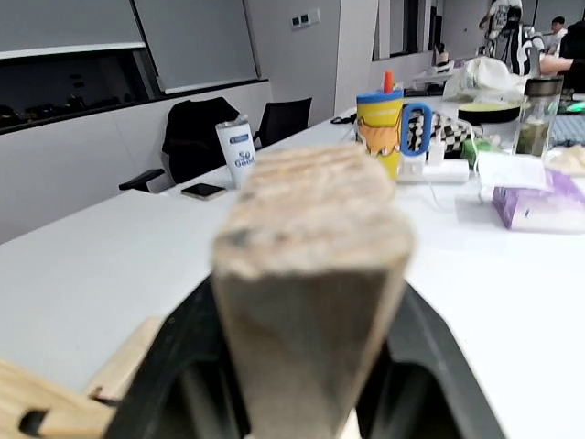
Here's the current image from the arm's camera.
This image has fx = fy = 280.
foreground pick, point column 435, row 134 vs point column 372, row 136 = Point column 372, row 136
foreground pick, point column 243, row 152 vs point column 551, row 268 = Point column 551, row 268
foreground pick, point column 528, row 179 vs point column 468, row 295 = Point column 468, row 295
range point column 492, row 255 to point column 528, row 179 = 139 mm
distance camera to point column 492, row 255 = 378 mm
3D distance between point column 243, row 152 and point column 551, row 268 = 635 mm
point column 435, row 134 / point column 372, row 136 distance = 240 mm
